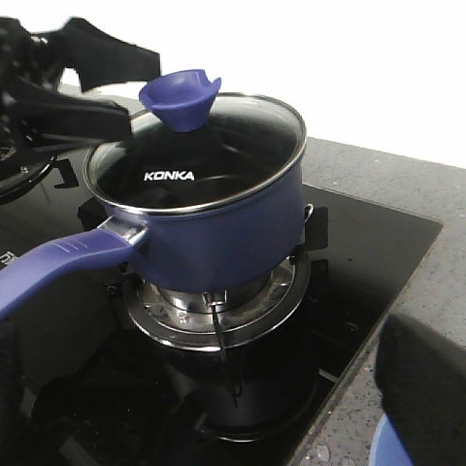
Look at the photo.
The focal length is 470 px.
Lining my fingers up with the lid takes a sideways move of 2 cm left.
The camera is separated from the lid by 33 cm.
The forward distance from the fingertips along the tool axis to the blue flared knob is 26 cm.
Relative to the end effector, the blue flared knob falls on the left.
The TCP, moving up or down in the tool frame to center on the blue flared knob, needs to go 3 cm up.
